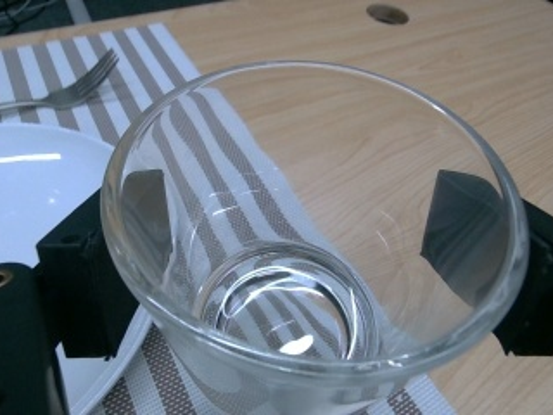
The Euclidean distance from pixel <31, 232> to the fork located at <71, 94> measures 12.6 cm.
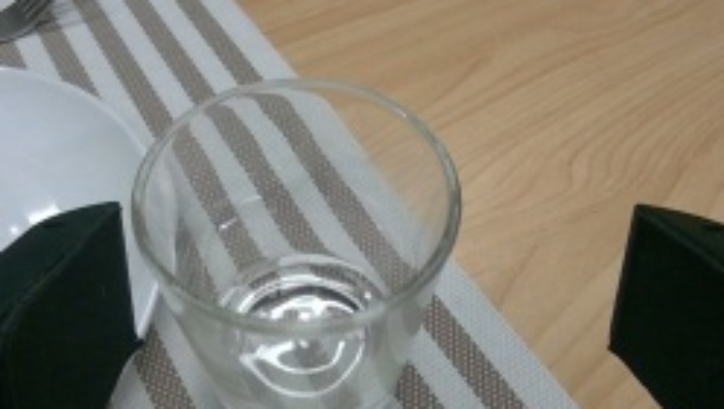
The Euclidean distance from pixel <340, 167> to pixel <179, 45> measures 16.5 cm.
